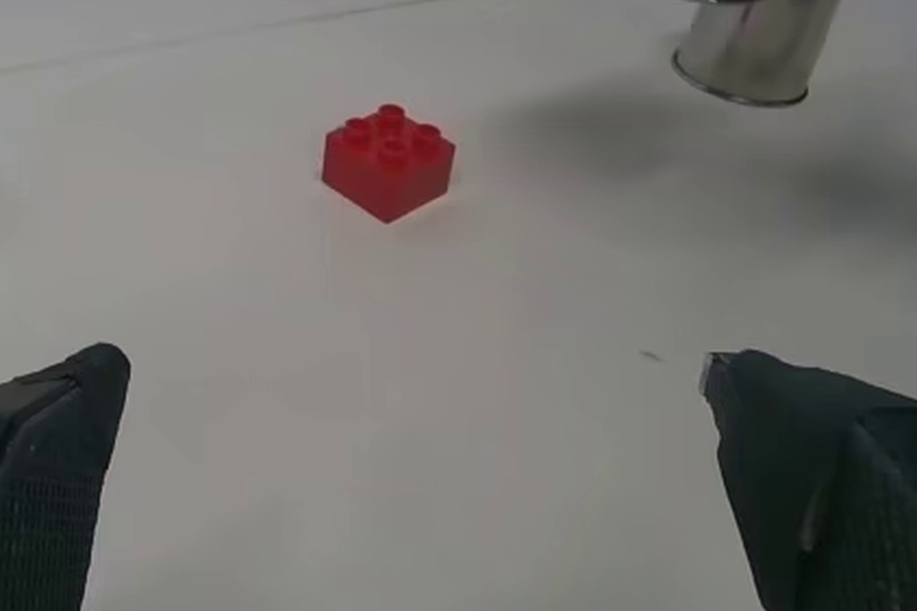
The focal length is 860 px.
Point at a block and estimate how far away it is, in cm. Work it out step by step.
Position in the image: (387, 161)
Edge pixels: (339, 128), (440, 196)
Size in the image = √((440 − 339)² + (196 − 128)²) = 122 px
Real size ≈ 4.0 cm
Depth = focal length × real size / size in the image = 860 × 4.0 / 122 = 28.2 cm
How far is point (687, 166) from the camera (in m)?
0.319
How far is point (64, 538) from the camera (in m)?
0.082
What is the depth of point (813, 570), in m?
0.078
